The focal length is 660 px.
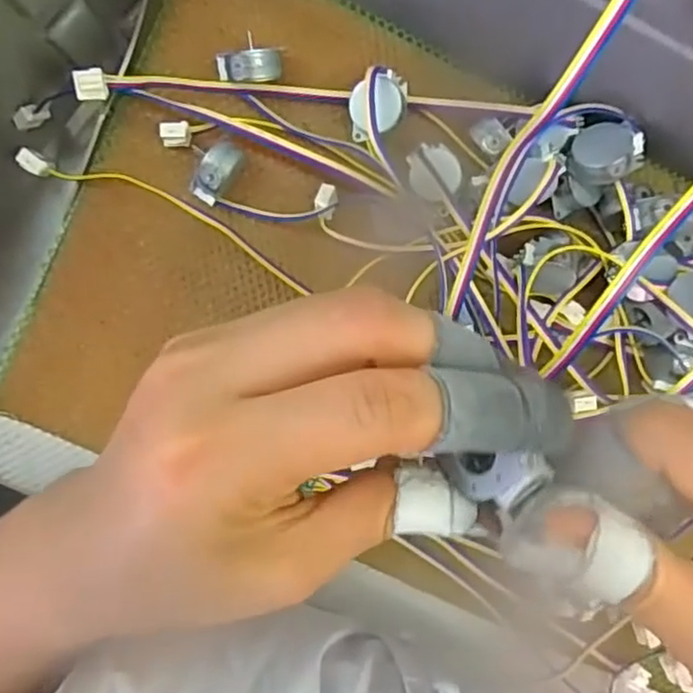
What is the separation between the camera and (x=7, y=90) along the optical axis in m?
0.30

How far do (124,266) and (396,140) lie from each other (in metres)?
0.14

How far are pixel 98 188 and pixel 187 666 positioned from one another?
0.21 metres

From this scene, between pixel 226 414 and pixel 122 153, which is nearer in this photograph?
pixel 226 414

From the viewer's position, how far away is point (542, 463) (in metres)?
0.16

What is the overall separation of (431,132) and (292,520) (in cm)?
21.6

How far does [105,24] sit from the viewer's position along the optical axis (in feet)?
1.03

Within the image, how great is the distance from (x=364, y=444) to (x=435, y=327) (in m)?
0.04

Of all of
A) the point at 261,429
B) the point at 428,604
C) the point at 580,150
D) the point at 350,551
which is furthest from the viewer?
the point at 428,604

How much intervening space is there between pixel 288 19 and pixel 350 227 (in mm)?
98

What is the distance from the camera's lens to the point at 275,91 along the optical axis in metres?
0.31

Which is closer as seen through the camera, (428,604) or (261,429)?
(261,429)

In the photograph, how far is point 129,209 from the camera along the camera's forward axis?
30.6 centimetres

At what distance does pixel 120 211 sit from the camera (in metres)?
0.31

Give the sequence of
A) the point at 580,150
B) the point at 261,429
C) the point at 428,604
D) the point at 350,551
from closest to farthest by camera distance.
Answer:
the point at 261,429 → the point at 350,551 → the point at 580,150 → the point at 428,604

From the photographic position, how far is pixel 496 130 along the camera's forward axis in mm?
295

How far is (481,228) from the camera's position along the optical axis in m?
0.22

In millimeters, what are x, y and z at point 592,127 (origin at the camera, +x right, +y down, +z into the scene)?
(106, -94, 285)

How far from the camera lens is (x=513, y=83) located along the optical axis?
0.30 meters

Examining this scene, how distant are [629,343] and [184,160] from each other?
225 millimetres

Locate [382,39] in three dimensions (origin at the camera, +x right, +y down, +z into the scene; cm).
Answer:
(1.7, -14.0, 30.2)

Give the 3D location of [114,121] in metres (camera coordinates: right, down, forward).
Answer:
(-0.107, -0.104, 0.305)

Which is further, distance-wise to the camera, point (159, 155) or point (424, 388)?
point (159, 155)
